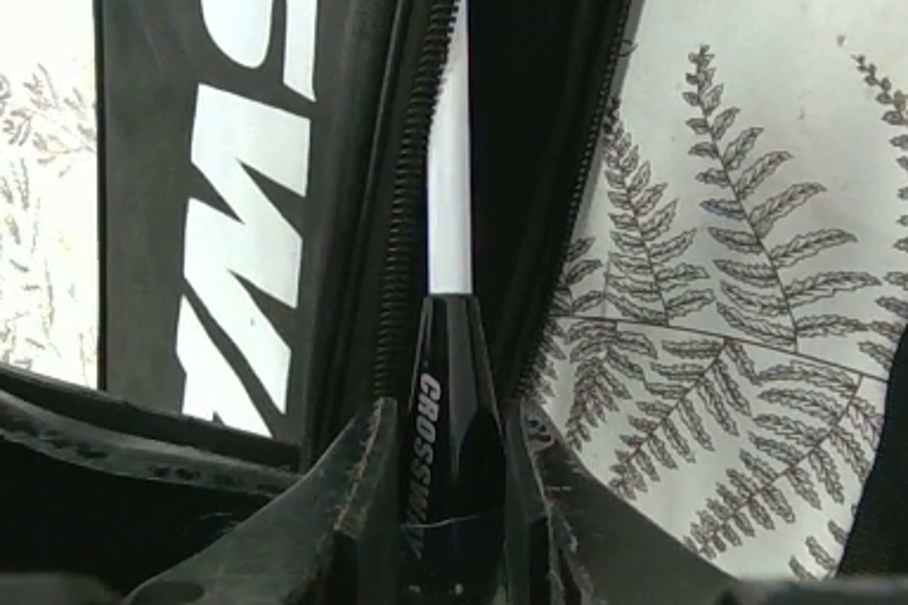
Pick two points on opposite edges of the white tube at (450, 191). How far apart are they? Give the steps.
Physical span ≈ 4.0 cm
Opposite edges: (450, 43), (450, 291)
Span in the image = 291 − 43 = 248 px
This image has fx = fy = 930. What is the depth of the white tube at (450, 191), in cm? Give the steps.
Depth = focal length × physical span ÷ span in the image = 930 × 4.0 ÷ 248 = 15.0 cm
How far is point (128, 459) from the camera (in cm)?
12.8
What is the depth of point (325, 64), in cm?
19.6
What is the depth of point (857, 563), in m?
0.15
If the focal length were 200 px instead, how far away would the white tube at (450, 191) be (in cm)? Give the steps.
Depth = focal length × physical span ÷ span in the image = 200 × 4.0 ÷ 248 = 3.2 cm
